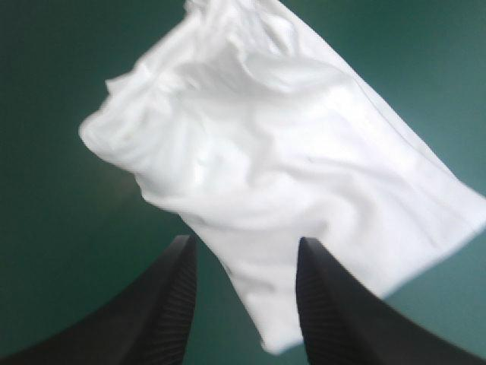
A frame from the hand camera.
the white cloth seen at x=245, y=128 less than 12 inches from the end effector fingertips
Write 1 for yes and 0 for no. 1
